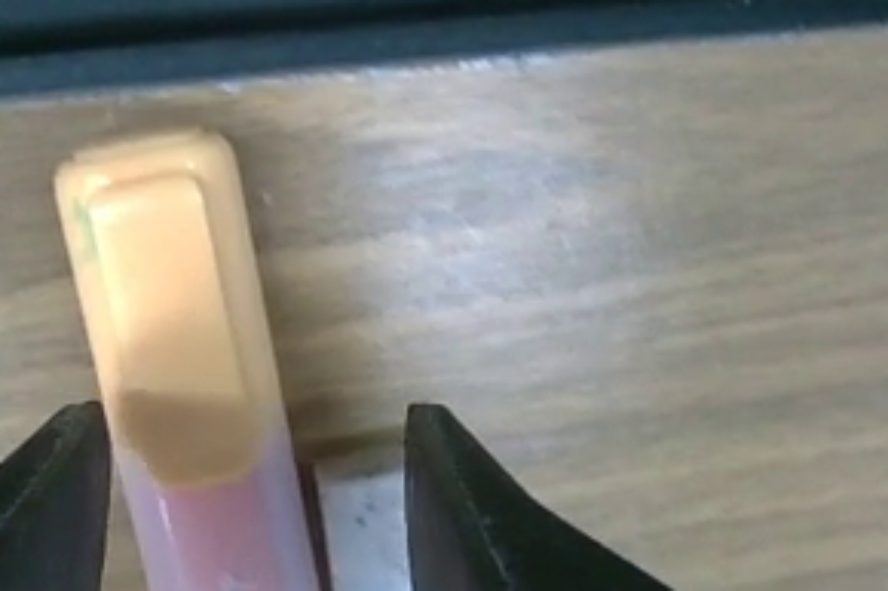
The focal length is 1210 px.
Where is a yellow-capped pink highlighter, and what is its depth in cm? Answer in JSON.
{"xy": [154, 206], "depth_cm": 14.9}
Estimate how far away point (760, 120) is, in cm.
17.2
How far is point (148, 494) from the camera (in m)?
0.160
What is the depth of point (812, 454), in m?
0.184
